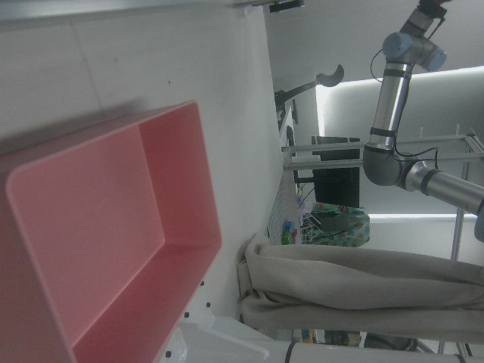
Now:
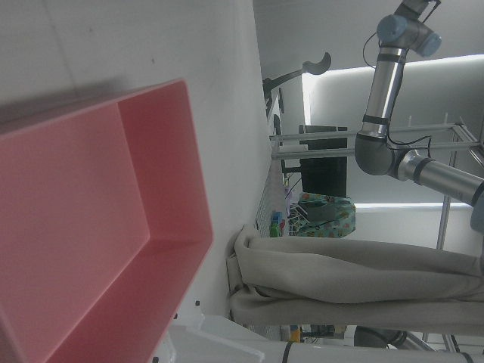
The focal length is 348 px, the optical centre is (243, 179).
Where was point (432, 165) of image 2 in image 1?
[439, 177]
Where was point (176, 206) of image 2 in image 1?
[188, 214]
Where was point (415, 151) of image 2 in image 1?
[423, 162]
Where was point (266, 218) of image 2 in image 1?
[277, 228]
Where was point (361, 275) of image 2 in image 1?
[367, 282]
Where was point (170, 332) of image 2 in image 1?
[182, 329]
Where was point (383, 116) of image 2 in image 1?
[389, 129]
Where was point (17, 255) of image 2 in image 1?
[52, 253]
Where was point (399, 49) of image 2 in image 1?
[405, 64]
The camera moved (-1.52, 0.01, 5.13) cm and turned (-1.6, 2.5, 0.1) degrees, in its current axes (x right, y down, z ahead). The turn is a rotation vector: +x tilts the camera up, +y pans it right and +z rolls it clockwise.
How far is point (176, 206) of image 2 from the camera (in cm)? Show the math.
In image 1: (188, 214)
Lens distortion: small
Without the rotation = (188, 214) rotated by (1.6, -2.5, -0.1) degrees = (173, 205)
Parallax in x = 173 - 176 = -3 px, too small to triangulate
Estimated depth ~ 51.0 cm
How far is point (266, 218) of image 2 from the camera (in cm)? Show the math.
In image 1: (277, 228)
Lens distortion: small
Without the rotation = (277, 228) rotated by (1.6, -2.5, -0.1) degrees = (262, 218)
Parallax in x = 262 - 266 = -4 px, too small to triangulate
Estimated depth ~ 154.1 cm
